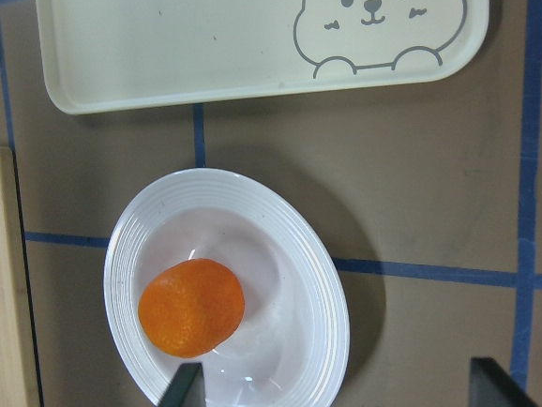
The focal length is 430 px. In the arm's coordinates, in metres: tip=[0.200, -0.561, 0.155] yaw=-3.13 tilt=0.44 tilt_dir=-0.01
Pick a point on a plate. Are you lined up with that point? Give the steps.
Plate: pixel (274, 376)
Spot straight below the gripper: (416, 277)
Offset right in the picture ~ -0.110 m
Offset up in the picture ~ -0.088 m
Picture right, in the arm's axes = (cos(yaw), sin(yaw)) = (cos(-3.13), sin(-3.13)) = (-1.000, -0.012)
Picture up, in the arm's axes = (-sin(yaw), cos(yaw)) = (0.012, -1.000)
Move = offset right * picture right + offset up * picture up = -0.110 * (-1.000, -0.012) + (-0.088) * (0.012, -1.000) = (0.109, 0.089) m
New position = tip + move = (0.200, -0.561) + (0.109, 0.089) = (0.309, -0.472) m
Length of the move = sqrt(0.109**2 + 0.089**2) = 0.141 m
Lined up (within 0.02 m)? 0.141 >= 0.02, so no
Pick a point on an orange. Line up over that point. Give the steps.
Orange: pixel (190, 308)
Spot straight below the gripper: (416, 277)
Offset right in the picture ~ -0.143 m
Offset up in the picture ~ -0.018 m
Picture right, in the arm's axes = (cos(yaw), sin(yaw)) = (cos(-3.13), sin(-3.13)) = (-1.000, -0.012)
Picture up, in the arm's axes = (-sin(yaw), cos(yaw)) = (0.012, -1.000)
Move = offset right * picture right + offset up * picture up = -0.143 * (-1.000, -0.012) + (-0.018) * (0.012, -1.000) = (0.143, 0.020) m
New position = tip + move = (0.200, -0.561) + (0.143, 0.020) = (0.343, -0.541) m
Length of the move = sqrt(0.143**2 + 0.020**2) = 0.144 m
Lined up already (within 0.02 m)? 0.144 >= 0.02, so no
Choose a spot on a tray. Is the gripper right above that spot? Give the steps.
Tray: pixel (124, 47)
Spot straight below the gripper: (416, 277)
Offset right in the picture ~ -0.241 m
Offset up in the picture ~ 0.184 m
Picture right, in the arm's axes = (cos(yaw), sin(yaw)) = (cos(-3.13), sin(-3.13)) = (-1.000, -0.012)
Picture up, in the arm's axes = (-sin(yaw), cos(yaw)) = (0.012, -1.000)
Move = offset right * picture right + offset up * picture up = -0.241 * (-1.000, -0.012) + 0.184 * (0.012, -1.000) = (0.243, -0.181) m
New position = tip + move = (0.200, -0.561) + (0.243, -0.181) = (0.443, -0.742) m
Length of the move = sqrt(0.243**2 + (-0.181)**2) = 0.303 m
Lined up (within 0.02 m)? 0.303 >= 0.02, so no
